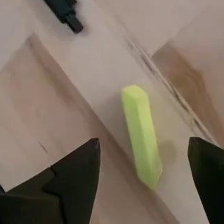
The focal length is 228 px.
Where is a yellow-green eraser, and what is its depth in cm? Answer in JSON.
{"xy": [142, 135], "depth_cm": 11.3}
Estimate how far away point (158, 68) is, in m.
0.12
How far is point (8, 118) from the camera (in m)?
0.15
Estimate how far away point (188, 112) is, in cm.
11.7
